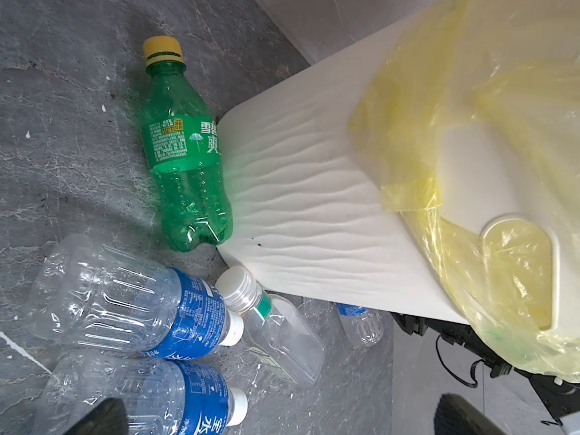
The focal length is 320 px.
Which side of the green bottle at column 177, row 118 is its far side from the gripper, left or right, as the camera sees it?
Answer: left
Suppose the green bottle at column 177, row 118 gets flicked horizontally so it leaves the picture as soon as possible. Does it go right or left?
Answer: left
